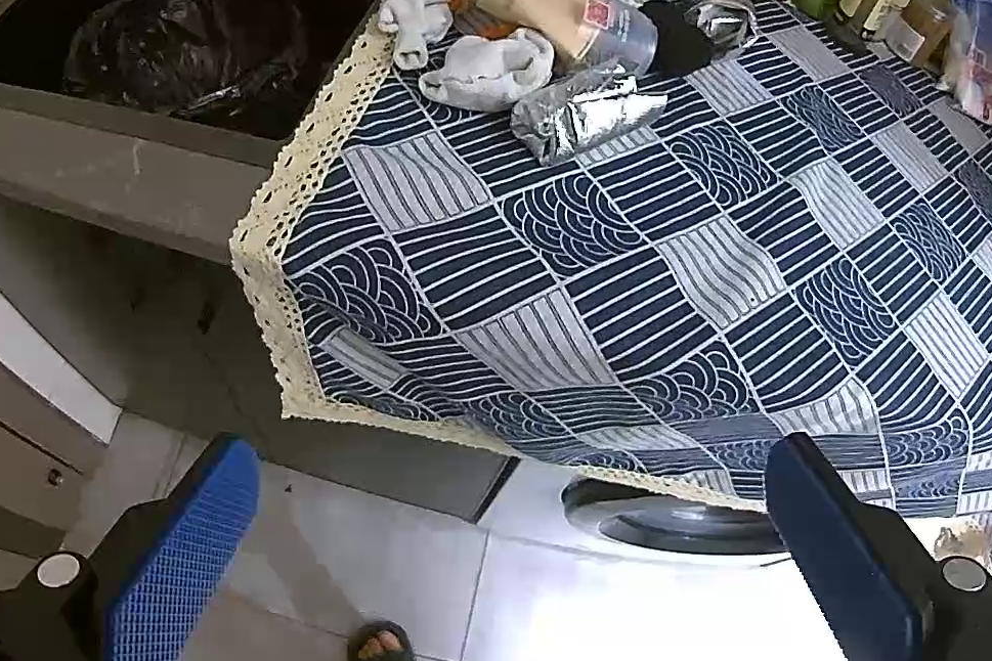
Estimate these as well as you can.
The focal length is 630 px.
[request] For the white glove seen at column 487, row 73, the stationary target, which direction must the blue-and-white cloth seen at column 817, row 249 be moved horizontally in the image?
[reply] Left
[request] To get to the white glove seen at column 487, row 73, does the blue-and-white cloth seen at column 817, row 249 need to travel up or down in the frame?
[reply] Up
